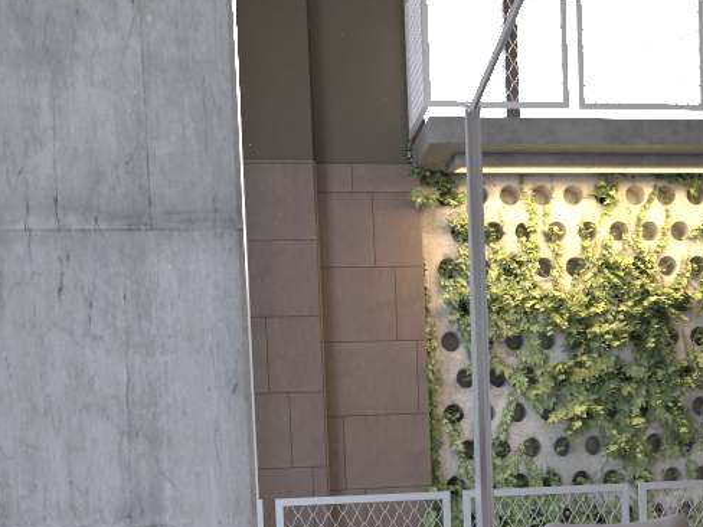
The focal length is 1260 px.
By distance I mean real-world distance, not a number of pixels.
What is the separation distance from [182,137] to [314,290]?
6.99 metres

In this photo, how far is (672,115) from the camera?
9.25 m

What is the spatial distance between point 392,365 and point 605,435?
1.63 metres

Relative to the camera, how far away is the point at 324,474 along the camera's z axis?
845 cm

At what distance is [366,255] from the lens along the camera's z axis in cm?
880

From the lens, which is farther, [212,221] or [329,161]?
[329,161]

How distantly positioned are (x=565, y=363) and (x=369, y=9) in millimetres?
2722

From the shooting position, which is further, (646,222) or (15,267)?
(646,222)

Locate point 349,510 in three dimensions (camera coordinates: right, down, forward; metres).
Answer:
(-0.03, 1.67, 8.56)

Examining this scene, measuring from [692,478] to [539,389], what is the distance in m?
1.31

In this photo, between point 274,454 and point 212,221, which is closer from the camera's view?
point 212,221

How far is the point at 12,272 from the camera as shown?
1.59 meters

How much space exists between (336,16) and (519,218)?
1.81 m

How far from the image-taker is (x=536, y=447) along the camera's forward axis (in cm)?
903

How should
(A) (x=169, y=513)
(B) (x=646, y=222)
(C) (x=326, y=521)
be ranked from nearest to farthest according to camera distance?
(A) (x=169, y=513)
(C) (x=326, y=521)
(B) (x=646, y=222)

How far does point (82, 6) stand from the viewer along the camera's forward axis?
1.64m

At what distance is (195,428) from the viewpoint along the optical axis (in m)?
1.58

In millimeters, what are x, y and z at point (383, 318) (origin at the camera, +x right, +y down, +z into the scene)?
(218, 375, 8747)

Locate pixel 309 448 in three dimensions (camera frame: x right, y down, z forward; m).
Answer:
(-0.29, 1.23, 8.47)

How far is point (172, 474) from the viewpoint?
1.57 metres

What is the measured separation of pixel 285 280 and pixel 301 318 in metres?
0.27

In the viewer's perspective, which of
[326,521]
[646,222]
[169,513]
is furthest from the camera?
[646,222]

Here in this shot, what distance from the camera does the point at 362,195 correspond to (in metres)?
8.85
